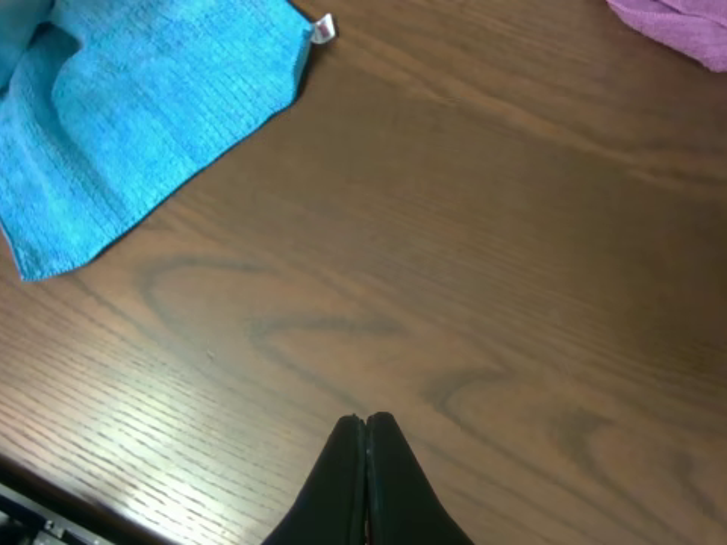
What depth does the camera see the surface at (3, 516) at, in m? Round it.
Roughly 0.32 m from the viewpoint.

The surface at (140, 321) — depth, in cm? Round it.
The surface at (140, 321) sits about 37 cm away.

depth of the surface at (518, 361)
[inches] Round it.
Maybe 14 in.

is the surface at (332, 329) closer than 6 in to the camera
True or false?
false

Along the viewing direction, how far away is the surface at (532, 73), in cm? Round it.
Close to 40 cm.

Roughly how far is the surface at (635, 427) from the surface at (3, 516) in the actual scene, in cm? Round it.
I'd say 43 cm.

